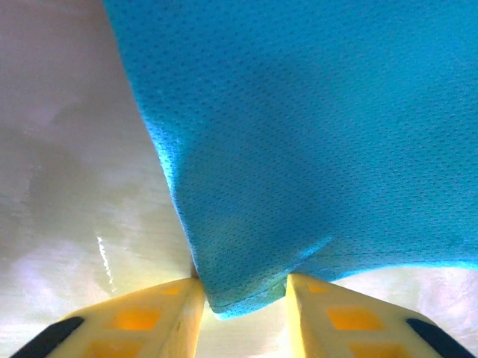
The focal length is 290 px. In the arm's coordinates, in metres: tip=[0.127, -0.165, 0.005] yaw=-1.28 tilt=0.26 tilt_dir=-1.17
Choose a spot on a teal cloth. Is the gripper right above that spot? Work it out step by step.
Teal cloth: at (312, 124)
Where the gripper would land: (242, 270)
Offset right in the picture ~ 0.015 m
Offset up in the picture ~ 0.050 m
Picture right, in the arm's axes = (cos(yaw), sin(yaw)) = (cos(-1.28), sin(-1.28)) = (0.287, -0.958)
Picture up, in the arm's axes = (-sin(yaw), cos(yaw)) = (0.958, 0.287)
Move = offset right * picture right + offset up * picture up = 0.015 * (0.287, -0.958) + 0.050 * (0.958, 0.287) = (0.052, 0.000) m
Goal = tip + move = (0.127, -0.165) + (0.052, 0.000) = (0.179, -0.165) m
Length of the move = sqrt(0.052**2 + 0.000**2) = 0.052 m
Lined up (within 0.02 m)? 0.052 >= 0.02, so no
